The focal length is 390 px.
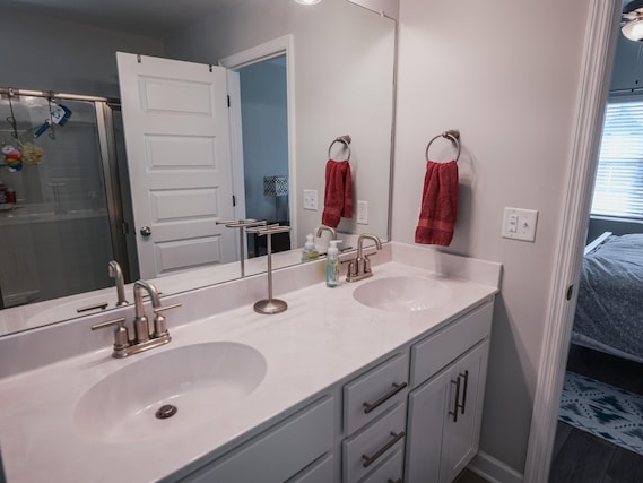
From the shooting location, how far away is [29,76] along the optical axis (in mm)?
938

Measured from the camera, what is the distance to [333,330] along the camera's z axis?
1.16 m

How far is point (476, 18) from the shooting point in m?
1.48

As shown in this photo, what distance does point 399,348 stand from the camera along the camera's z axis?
1.09 meters

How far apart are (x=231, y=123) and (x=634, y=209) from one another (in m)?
4.60

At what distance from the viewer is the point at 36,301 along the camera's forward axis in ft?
3.31

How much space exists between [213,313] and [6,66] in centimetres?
84

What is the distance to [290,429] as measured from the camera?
0.83m

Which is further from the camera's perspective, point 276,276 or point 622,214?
point 622,214

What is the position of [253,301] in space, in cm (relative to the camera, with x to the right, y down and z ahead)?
(-24, 21, 138)

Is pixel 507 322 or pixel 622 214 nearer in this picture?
pixel 507 322

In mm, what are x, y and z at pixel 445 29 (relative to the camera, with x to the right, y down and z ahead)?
(508, -863, 1567)

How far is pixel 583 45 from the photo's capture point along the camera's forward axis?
49.1 inches

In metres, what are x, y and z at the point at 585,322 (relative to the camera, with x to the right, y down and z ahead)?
(1.68, 0.52, 2.43)

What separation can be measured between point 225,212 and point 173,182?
0.21 meters

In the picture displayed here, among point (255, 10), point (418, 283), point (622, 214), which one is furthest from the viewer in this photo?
point (622, 214)

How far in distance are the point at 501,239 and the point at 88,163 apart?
57.2 inches

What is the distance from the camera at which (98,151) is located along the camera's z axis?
107 centimetres

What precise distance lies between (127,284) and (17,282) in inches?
10.2

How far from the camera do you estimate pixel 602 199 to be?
4280 millimetres

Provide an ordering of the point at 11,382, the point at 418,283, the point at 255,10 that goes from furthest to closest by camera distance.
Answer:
1. the point at 418,283
2. the point at 255,10
3. the point at 11,382

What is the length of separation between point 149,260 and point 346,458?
2.68ft
